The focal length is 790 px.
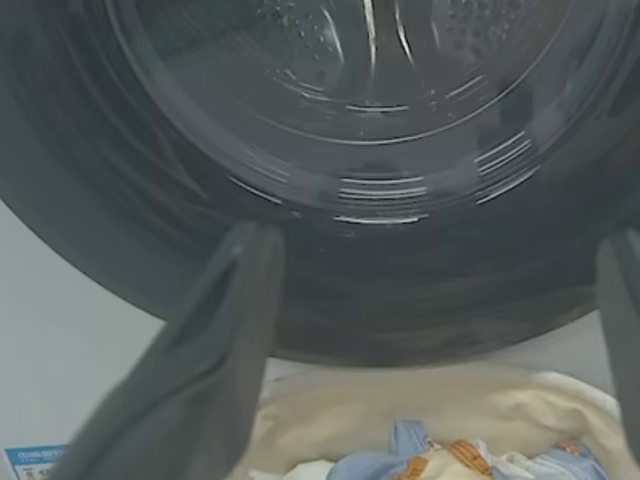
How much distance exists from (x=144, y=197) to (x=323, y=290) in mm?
122

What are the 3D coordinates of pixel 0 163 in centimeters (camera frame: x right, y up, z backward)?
(-17.4, 4.3, -47.1)

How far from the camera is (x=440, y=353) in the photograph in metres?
0.535

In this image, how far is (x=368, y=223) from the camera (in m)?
0.516

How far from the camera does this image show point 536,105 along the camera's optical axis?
49.5 cm

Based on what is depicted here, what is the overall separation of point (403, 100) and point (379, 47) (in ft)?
0.127

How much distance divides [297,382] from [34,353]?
0.588 ft

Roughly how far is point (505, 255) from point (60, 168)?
0.876 ft

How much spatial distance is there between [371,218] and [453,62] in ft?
0.374

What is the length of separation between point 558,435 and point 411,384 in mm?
110

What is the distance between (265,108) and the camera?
0.504 m

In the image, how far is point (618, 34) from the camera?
1.475 ft

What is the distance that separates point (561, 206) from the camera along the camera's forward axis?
19.14 inches

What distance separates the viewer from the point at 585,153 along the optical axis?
18.63 inches

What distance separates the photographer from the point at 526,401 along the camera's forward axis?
1.848 ft

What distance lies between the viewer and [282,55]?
487mm

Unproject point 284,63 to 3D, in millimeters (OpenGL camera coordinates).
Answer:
(-22, 108, -490)

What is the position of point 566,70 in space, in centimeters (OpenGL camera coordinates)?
(15.2, 10.5, -47.4)
